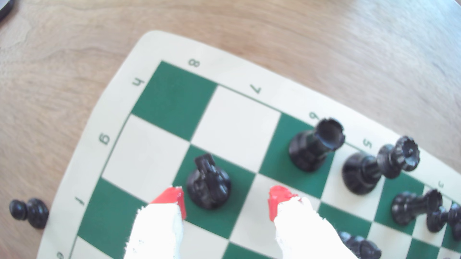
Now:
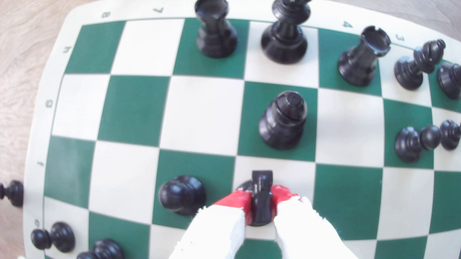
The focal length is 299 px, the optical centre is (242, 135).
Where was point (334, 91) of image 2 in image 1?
[382, 226]
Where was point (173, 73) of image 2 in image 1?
[258, 171]
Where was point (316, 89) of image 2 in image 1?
[371, 222]
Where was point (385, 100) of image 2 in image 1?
[413, 239]
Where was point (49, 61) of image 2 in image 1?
[111, 84]
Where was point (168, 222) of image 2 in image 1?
out of view
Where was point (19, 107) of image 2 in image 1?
[58, 118]
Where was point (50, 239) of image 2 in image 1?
out of view
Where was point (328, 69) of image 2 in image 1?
[384, 205]
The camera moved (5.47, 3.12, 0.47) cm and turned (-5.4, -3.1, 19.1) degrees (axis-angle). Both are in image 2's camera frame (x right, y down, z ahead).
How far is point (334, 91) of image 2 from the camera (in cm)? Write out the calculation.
In image 1: (382, 226)
Lens distortion: too large to triangulate
Depth ≈ 14.3 cm
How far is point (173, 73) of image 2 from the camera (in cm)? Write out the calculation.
In image 1: (258, 171)
Lens distortion: small
With the camera's turn undone = (258, 171) rotated by (5.4, 3.1, -19.1) degrees = (280, 133)
Parallax in x = 280 − 173 = 107 px
Pixels from centre = 280 − 242 = 38 px
Depth = (focal length × move right − pixels from centre × move ahead) ÷ parallax = (299 × 5.47 − 38 × 0.47) ÷ 107 = (1635.53 − 17.86) ÷ 107 = 1617.67 ÷ 107 = 15.1 cm
